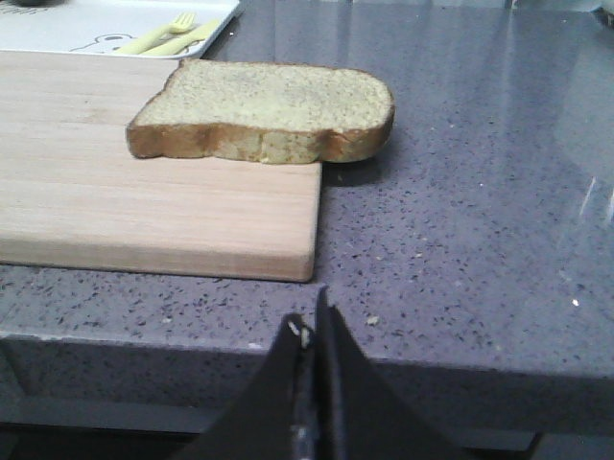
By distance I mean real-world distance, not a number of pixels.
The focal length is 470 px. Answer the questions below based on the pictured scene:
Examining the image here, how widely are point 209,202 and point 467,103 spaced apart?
0.815 feet

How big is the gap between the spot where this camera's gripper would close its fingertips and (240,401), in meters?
0.042

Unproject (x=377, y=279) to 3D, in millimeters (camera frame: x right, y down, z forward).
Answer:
(32, 26, 203)

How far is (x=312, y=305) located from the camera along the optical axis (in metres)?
0.190

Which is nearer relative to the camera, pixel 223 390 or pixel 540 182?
pixel 223 390

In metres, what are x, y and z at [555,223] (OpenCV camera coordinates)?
(0.128, 0.002, 0.242)

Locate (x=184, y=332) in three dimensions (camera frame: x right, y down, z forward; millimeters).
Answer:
(-44, 42, 177)

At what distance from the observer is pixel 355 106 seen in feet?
0.908

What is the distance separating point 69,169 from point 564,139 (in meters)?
0.309

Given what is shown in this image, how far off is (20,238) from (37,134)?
0.327 feet

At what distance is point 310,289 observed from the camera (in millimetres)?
197

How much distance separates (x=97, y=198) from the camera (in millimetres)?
221

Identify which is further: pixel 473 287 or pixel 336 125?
pixel 336 125

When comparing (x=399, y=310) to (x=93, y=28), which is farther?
(x=93, y=28)

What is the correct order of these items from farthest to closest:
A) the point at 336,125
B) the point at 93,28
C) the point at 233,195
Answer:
1. the point at 93,28
2. the point at 336,125
3. the point at 233,195

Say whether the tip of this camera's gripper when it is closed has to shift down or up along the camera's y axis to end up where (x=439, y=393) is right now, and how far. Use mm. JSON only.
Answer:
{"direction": "down", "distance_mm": 32}

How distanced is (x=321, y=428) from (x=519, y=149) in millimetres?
271

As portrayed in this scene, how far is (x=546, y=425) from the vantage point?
18.0cm

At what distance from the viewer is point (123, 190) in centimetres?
22.8

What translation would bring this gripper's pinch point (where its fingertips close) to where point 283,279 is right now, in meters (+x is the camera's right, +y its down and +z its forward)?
(-0.012, -0.006, 0.083)

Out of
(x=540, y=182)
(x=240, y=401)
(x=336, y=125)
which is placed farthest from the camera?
(x=540, y=182)

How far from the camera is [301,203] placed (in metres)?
0.224

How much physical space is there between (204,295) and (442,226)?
12.2 cm

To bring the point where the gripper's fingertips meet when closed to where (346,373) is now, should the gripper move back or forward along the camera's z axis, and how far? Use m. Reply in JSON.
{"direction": "back", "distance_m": 0.033}

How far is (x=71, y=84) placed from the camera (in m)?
0.337

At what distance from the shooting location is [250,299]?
191mm

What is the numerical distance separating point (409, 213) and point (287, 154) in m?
0.071
